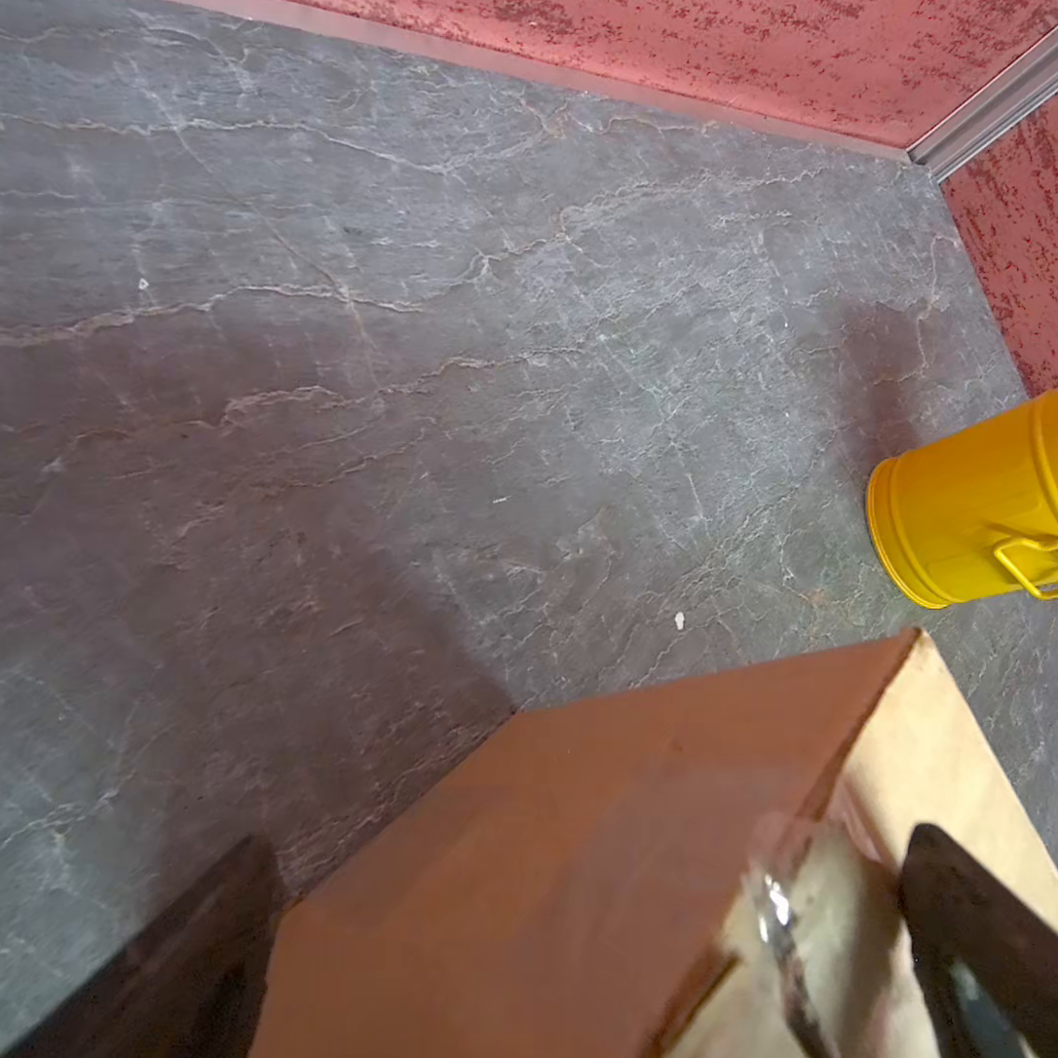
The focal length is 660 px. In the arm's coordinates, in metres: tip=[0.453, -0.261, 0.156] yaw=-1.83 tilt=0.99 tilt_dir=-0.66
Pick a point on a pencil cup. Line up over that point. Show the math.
Pencil cup: at (989, 517)
Spot straight below the gripper: (352, 834)
Offset right in the picture ~ 0.285 m
Offset up in the picture ~ 0.130 m
Picture right, in the arm's axes = (cos(yaw), sin(yaw)) = (cos(-1.83), sin(-1.83)) = (-0.256, -0.967)
Picture up, in the arm's axes = (-sin(yaw), cos(yaw)) = (0.967, -0.256)
Move = offset right * picture right + offset up * picture up = 0.285 * (-0.256, -0.967) + 0.130 * (0.967, -0.256) = (0.053, -0.309) m
Target = tip + move = (0.453, -0.261) + (0.053, -0.309) = (0.506, -0.570) m
Distance to move = sqrt(0.053**2 + (-0.309)**2) = 0.314 m
Lined up before the move (within 0.02 m)? 0.314 >= 0.02, so no
